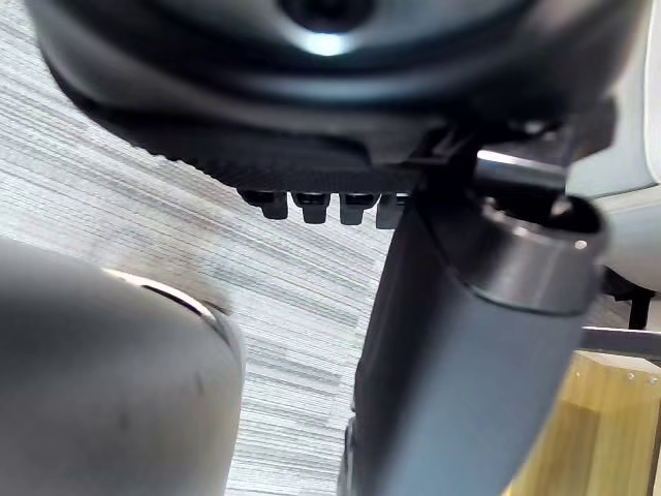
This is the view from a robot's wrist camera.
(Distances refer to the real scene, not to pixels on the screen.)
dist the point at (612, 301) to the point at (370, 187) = 1.261 meters
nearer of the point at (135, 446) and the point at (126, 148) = The point at (135, 446)
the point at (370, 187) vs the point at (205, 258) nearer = The point at (370, 187)
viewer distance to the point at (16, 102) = 0.409 meters
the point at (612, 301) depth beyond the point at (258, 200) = 0.873 meters
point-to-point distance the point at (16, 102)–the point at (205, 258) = 0.323 meters
